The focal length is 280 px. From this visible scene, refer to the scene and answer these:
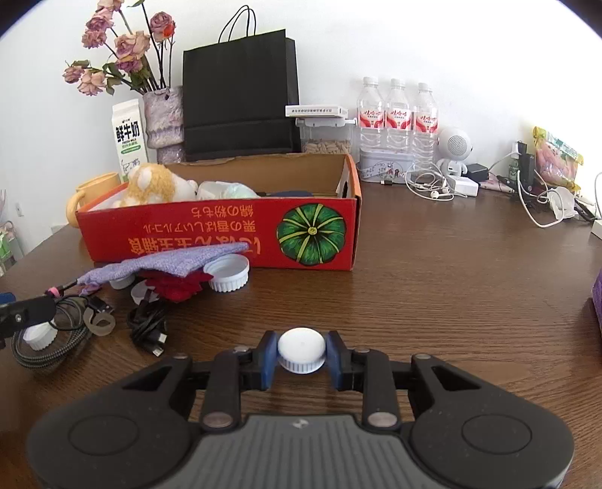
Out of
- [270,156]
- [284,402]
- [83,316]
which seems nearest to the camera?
[284,402]

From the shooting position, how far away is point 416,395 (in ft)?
0.258

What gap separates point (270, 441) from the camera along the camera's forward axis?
4.9 centimetres

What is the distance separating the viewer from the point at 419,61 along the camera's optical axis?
1.545 feet

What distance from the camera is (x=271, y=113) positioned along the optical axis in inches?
19.95

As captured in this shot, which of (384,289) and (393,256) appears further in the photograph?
(393,256)

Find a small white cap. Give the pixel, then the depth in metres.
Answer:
(301,348), 0.125 metres

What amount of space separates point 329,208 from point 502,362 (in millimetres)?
183

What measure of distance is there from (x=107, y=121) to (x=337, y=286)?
93.5 centimetres

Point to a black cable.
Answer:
(149, 327)

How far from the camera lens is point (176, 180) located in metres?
0.319

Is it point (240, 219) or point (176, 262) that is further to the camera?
point (240, 219)

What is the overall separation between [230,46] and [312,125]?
0.889 ft

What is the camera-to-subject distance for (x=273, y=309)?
219 millimetres

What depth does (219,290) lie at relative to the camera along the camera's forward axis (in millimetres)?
236

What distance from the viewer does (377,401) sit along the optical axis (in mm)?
64

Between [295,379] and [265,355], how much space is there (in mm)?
66

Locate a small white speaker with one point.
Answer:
(453, 149)

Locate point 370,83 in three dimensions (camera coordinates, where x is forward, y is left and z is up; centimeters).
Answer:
(50.5, -15.3, 41.6)

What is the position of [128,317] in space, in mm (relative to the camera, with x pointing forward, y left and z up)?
(193, 139, -37)
